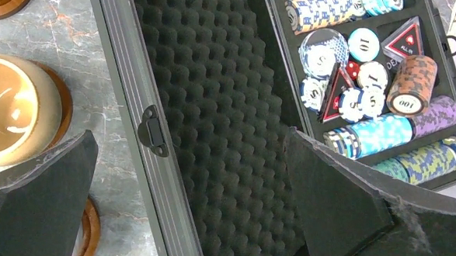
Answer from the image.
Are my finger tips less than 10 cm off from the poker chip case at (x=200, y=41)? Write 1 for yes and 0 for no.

0

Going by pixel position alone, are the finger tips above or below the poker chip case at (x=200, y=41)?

below

